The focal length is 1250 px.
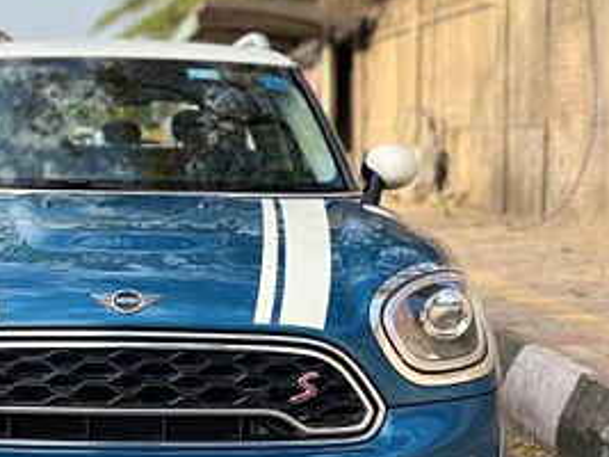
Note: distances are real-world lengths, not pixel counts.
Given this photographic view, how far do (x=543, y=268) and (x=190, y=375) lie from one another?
6646mm

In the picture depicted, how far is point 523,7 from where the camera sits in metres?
12.8

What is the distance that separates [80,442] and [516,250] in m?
7.99

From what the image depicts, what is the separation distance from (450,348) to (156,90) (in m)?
1.73

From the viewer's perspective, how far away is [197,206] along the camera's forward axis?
3.36m

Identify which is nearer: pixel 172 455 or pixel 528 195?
pixel 172 455

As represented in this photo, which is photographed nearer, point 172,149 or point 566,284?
point 172,149

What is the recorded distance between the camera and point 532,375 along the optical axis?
5401 mm

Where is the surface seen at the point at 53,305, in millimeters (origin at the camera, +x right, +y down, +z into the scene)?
(-514, 157, 2536)

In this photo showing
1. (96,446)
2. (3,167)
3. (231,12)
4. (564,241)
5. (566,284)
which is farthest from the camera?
(231,12)

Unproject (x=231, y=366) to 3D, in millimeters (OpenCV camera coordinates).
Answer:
(-148, 280, 2542)

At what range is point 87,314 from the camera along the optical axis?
252 centimetres

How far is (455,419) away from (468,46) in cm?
1242

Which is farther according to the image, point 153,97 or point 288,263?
point 153,97

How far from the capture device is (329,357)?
2586mm

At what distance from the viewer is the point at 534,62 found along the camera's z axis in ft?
40.9

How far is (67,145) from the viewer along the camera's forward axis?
385cm

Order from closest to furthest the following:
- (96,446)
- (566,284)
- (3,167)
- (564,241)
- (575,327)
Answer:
(96,446) < (3,167) < (575,327) < (566,284) < (564,241)

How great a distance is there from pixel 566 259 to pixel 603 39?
7.73 feet

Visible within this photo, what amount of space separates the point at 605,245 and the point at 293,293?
758 centimetres

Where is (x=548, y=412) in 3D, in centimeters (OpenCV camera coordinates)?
(95, 73, 510)

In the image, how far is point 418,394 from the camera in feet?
8.75

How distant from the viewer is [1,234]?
2.94 m
